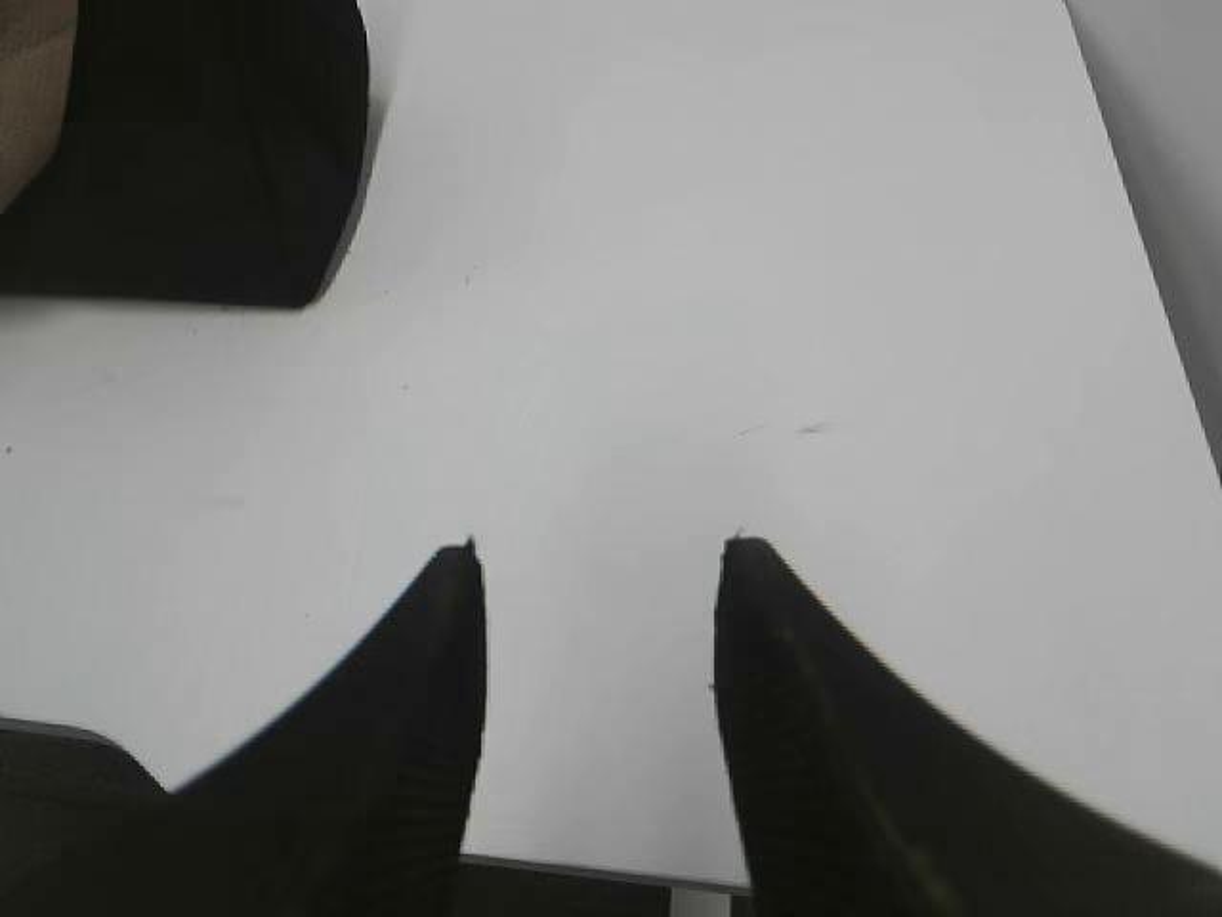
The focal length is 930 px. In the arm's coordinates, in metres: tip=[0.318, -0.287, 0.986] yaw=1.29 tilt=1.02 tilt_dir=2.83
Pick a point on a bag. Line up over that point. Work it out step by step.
Bag: pixel (193, 155)
Spot straight below the gripper: (555, 873)
Gap right in the picture ≈ -0.140 m
Gap up in the picture ≈ 0.233 m
Picture right, in the arm's axes = (cos(yaw), sin(yaw)) = (cos(1.29), sin(1.29)) = (0.277, 0.961)
Picture up, in the arm's axes = (-sin(yaw), cos(yaw)) = (-0.961, 0.277)
Move = gap right · picture right + gap up · picture up = -0.140 · (0.277, 0.961) + 0.233 · (-0.961, 0.277) = (-0.263, -0.070) m
Target = tip + move = (0.318, -0.287) + (-0.263, -0.070) = (0.055, -0.357) m
Distance to move = √((-0.263)² + (-0.070)²) = 0.272 m
Lined up before moving (within 0.02 m)? 0.272 ≥ 0.02, so no
